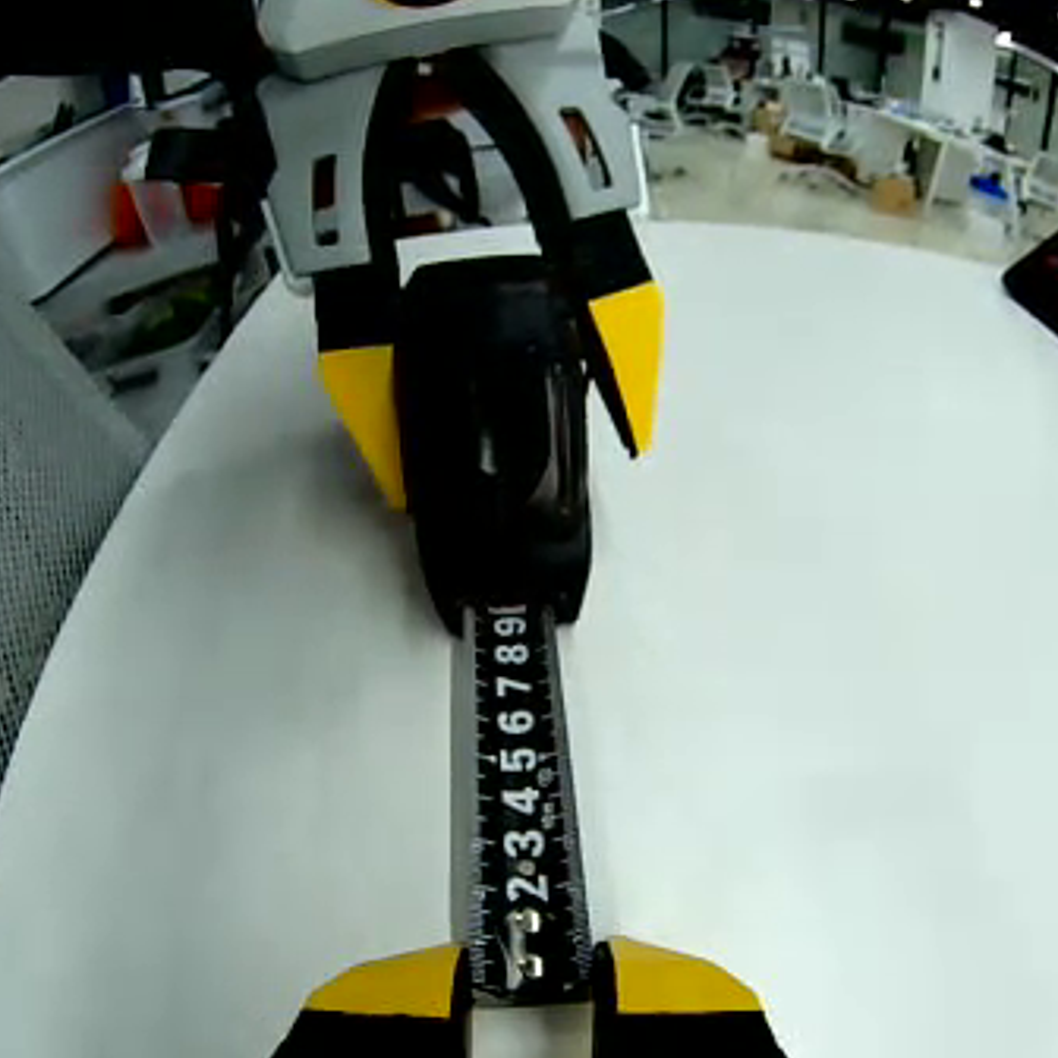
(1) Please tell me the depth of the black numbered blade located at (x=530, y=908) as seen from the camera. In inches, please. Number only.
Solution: 4.8
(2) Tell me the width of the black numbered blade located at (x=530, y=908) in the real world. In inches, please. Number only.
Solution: 0.8
